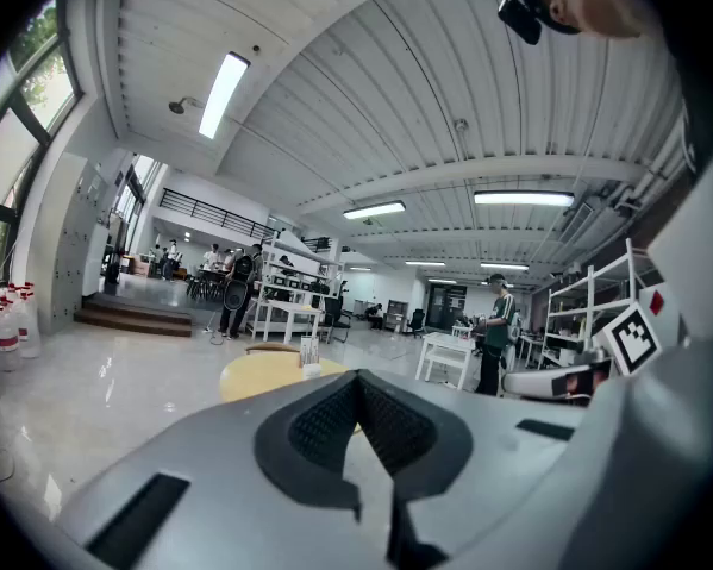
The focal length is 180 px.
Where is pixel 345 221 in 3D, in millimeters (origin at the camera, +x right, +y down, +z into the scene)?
(-267, -1600, 4389)

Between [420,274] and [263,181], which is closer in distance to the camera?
[263,181]

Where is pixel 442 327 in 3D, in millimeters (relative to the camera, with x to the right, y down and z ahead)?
(2731, 1368, 5356)

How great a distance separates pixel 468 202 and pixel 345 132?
2180 millimetres

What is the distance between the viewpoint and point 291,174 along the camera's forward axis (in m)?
2.718

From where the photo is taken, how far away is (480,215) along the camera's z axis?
2821mm

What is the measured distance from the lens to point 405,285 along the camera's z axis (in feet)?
17.439

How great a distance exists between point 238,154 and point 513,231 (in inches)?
202.04

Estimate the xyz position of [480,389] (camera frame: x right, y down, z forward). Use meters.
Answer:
(1.777, 1.502, 2.076)

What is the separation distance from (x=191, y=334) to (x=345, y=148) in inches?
138.50

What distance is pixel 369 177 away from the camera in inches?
100.94

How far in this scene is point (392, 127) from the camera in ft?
5.191

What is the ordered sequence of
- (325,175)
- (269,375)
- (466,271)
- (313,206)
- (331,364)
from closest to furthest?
(269,375)
(331,364)
(325,175)
(313,206)
(466,271)

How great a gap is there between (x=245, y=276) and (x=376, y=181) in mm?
2524

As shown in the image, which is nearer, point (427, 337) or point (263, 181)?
point (427, 337)

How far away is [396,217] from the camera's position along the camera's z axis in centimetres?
366.9

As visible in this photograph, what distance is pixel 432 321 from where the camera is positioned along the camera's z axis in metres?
5.540

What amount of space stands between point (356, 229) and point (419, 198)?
2225 millimetres

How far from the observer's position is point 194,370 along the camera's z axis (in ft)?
4.583

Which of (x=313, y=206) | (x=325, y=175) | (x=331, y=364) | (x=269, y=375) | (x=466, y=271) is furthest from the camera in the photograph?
(x=466, y=271)

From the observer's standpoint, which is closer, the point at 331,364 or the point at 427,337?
the point at 331,364

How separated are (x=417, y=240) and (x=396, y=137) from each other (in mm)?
2953

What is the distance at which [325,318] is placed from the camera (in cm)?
391.6
